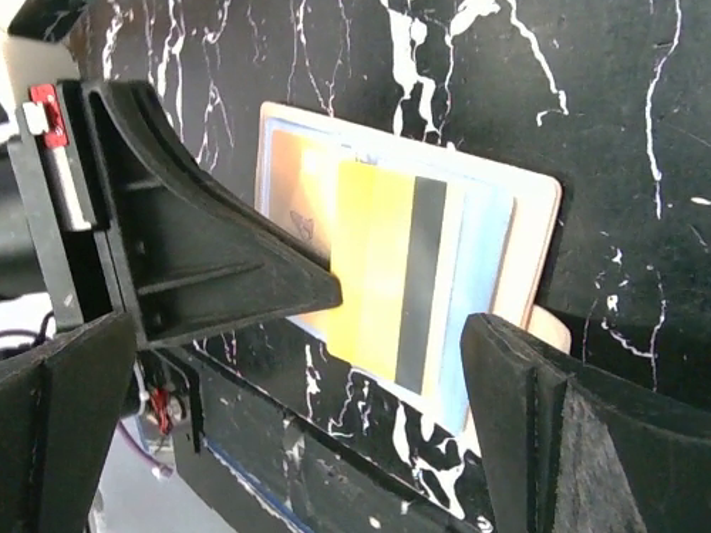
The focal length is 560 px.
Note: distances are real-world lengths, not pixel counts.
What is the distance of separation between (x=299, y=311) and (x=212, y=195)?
0.189 ft

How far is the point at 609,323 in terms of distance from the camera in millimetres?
165

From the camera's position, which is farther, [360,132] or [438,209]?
[360,132]

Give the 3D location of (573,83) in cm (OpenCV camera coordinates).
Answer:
(6.1, -5.2, 15.9)

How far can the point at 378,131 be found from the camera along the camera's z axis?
214mm

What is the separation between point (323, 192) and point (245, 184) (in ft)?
0.280

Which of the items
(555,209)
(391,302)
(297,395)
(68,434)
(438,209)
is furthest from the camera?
(297,395)

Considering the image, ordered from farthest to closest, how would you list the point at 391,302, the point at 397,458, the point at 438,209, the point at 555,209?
the point at 397,458 → the point at 391,302 → the point at 438,209 → the point at 555,209

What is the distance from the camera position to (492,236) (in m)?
0.181

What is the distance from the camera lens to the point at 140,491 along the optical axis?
0.587m

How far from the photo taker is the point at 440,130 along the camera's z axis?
19.7 centimetres

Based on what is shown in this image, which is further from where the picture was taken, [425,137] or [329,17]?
[329,17]

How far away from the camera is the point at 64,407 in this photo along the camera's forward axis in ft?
0.337

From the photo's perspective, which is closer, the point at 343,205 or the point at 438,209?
the point at 438,209

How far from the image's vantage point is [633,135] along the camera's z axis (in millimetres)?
150

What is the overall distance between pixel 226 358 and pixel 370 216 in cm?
18.8

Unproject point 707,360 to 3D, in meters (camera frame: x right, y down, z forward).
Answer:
(0.090, 0.024, 0.147)

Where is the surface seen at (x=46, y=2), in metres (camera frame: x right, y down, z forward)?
(-0.104, -0.089, 0.181)

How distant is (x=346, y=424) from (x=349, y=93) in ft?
0.505

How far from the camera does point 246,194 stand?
0.305 metres

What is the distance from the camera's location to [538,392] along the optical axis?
101 mm

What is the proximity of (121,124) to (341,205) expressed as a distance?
0.286 ft

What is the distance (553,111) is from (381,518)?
201 millimetres
